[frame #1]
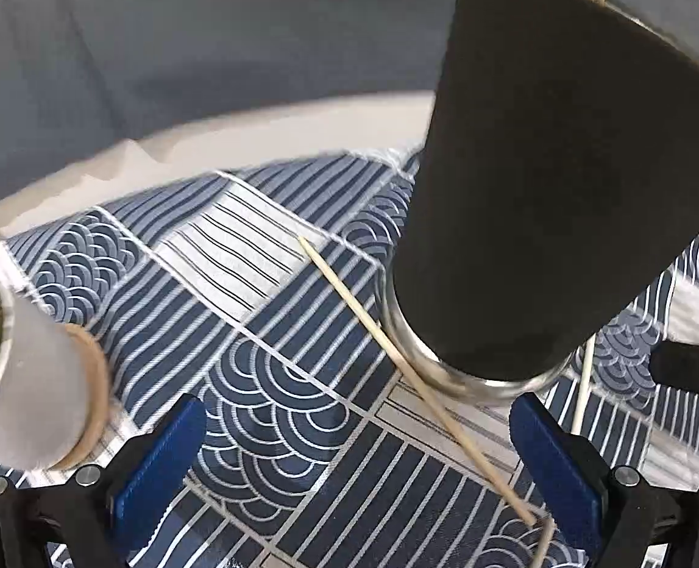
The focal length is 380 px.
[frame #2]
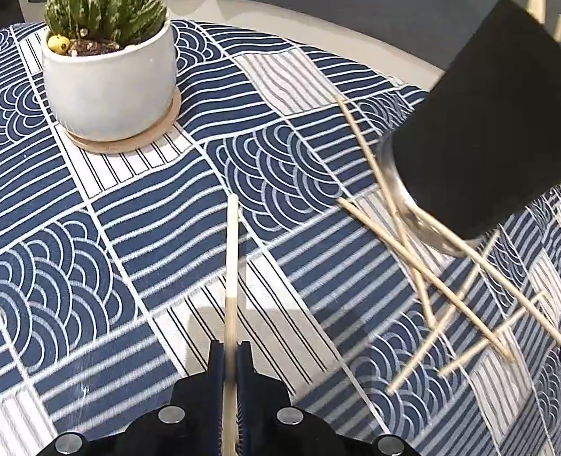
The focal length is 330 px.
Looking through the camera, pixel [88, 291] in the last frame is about 14 centimetres away.
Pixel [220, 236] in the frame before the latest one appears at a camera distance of 22 centimetres.
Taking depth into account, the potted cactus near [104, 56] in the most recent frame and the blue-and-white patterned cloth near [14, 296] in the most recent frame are 13 centimetres apart.
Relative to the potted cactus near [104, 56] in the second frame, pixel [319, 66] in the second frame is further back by 16 centimetres.
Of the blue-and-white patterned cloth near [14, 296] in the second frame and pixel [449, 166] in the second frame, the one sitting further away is pixel [449, 166] in the second frame.
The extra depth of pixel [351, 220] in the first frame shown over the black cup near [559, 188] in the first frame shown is 15 centimetres.
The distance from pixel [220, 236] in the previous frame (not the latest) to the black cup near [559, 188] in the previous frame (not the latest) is 19 centimetres.
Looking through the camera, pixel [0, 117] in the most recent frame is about 17 centimetres away.
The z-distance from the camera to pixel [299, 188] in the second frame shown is 21 centimetres.
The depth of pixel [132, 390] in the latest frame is 13 centimetres.
